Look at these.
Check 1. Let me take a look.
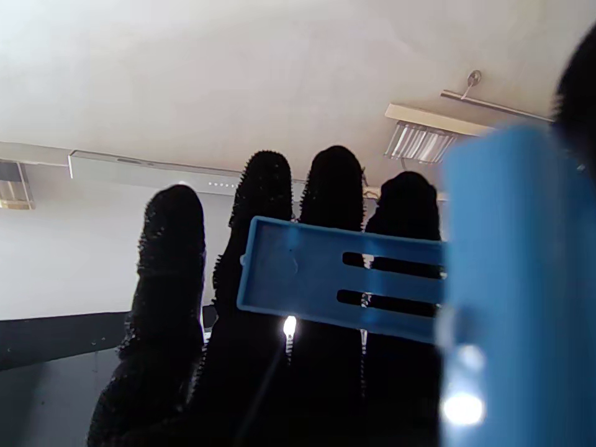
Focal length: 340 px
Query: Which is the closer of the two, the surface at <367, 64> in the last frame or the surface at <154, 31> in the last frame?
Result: surface at <154, 31> in the last frame
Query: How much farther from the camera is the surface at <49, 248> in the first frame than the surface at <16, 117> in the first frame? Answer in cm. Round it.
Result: 19
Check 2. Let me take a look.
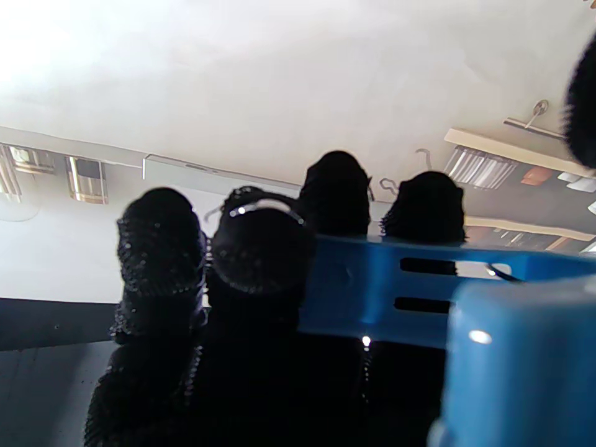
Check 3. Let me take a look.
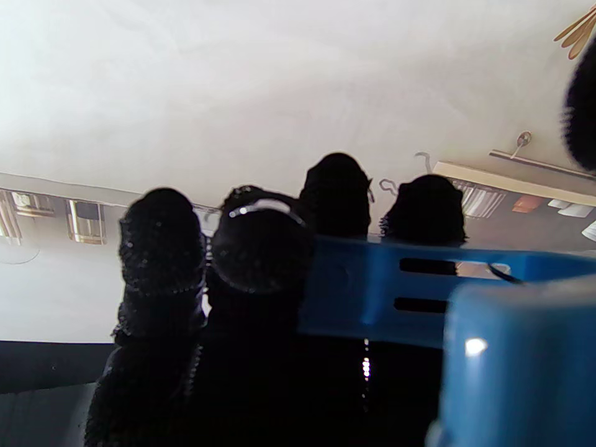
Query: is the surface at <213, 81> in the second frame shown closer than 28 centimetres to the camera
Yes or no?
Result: no
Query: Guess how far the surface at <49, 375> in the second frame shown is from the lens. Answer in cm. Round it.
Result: 204
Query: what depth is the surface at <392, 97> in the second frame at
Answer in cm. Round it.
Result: 60
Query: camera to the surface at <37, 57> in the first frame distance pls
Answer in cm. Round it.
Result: 48
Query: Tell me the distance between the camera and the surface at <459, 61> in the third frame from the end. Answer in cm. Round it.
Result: 64
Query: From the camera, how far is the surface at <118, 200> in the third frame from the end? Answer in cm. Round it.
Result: 67
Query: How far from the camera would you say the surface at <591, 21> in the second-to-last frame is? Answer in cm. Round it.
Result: 55
